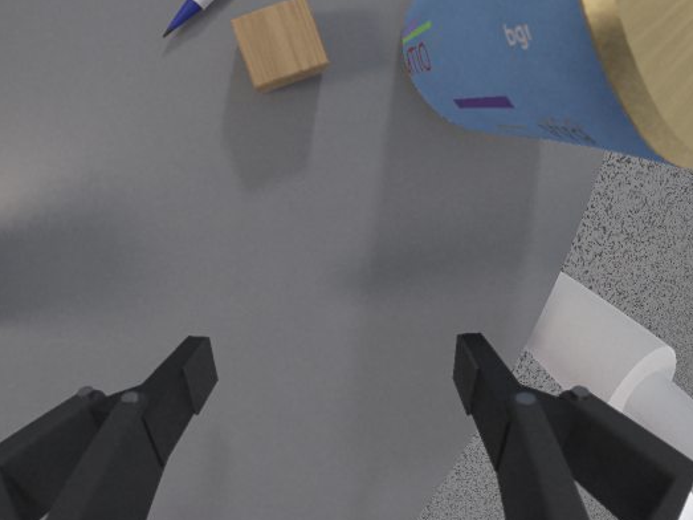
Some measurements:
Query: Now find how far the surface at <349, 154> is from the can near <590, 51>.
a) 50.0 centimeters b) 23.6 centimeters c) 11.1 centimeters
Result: c
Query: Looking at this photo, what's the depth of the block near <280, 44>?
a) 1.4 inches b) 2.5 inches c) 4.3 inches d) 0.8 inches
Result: c
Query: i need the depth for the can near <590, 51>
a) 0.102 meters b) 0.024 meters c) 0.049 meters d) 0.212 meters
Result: c
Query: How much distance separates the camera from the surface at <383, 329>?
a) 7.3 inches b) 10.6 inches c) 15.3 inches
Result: a
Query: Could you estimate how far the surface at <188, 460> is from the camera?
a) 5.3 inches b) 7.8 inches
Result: b
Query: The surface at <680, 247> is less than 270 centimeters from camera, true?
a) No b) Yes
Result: b
